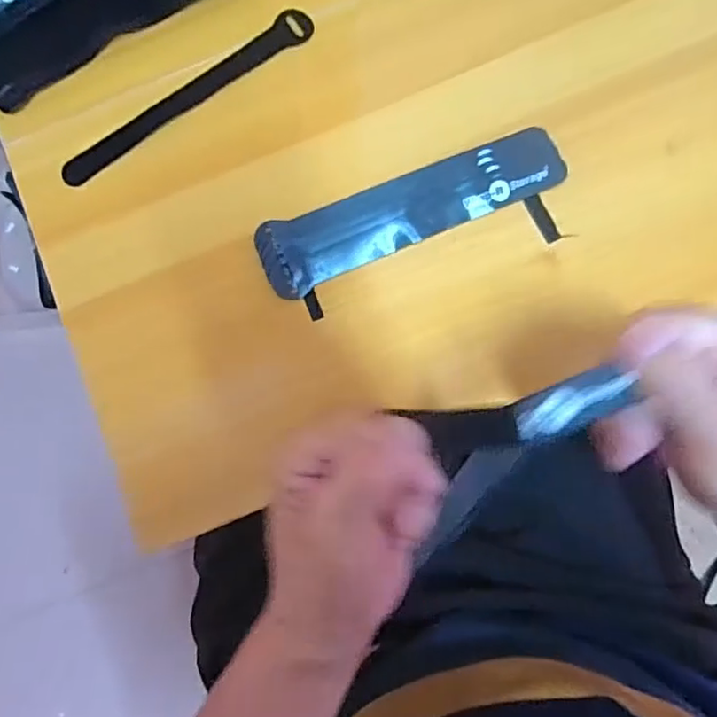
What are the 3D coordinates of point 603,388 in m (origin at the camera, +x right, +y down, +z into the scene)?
(0.102, 0.012, 0.258)

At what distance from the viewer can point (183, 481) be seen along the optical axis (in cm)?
37.4

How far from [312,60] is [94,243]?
0.19 metres

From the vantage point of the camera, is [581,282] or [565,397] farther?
[581,282]

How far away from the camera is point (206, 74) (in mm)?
424

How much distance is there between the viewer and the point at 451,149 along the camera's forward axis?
403 mm

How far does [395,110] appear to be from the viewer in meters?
0.41

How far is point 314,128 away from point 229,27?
3.79 inches

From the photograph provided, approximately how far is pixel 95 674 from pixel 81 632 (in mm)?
74

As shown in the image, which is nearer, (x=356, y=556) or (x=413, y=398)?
(x=356, y=556)

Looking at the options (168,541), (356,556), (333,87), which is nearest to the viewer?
(356,556)

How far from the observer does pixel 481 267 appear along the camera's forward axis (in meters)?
0.39

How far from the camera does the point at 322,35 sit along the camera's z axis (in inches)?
16.54

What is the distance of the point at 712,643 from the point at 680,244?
0.25 meters

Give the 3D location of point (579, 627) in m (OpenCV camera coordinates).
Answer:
(0.144, 0.176, 0.407)

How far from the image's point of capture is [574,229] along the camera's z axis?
15.51 inches

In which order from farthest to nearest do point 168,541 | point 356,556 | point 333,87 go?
1. point 333,87
2. point 168,541
3. point 356,556

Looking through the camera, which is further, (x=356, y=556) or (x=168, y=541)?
(x=168, y=541)

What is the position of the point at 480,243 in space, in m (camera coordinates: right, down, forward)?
(0.078, -0.074, 0.396)

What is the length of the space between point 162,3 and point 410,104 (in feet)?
0.63

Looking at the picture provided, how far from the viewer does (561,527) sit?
0.42 meters

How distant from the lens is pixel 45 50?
0.41 metres

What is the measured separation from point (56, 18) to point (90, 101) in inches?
2.23
